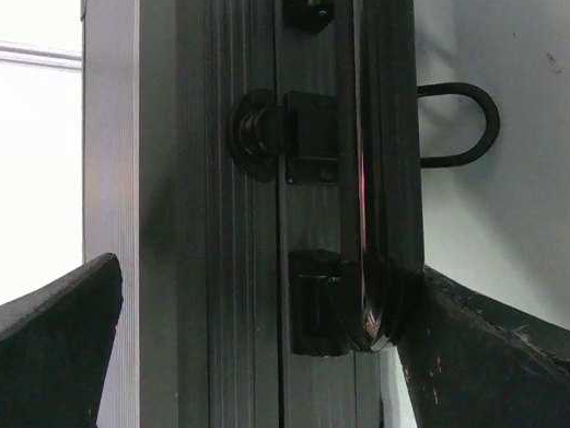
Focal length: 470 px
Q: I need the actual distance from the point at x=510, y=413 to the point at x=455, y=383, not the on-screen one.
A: 21 mm or so.
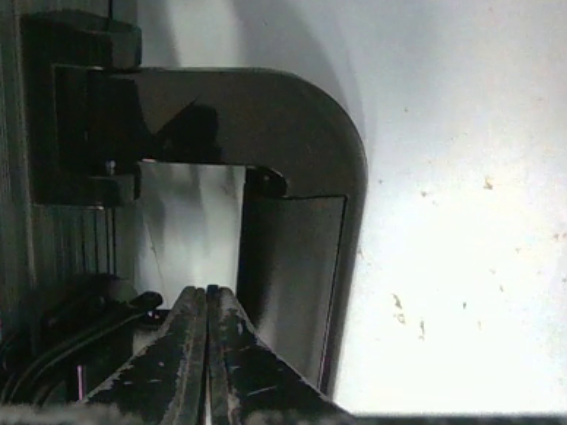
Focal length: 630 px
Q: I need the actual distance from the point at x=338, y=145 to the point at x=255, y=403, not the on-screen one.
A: 67 mm or so.
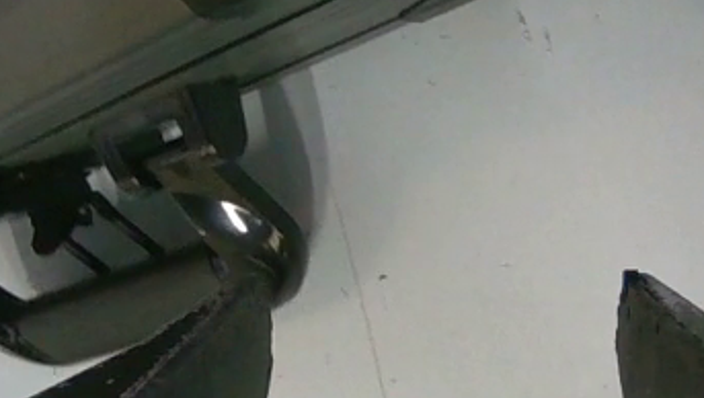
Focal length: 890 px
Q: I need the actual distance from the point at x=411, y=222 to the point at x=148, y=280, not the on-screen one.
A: 70 mm or so.
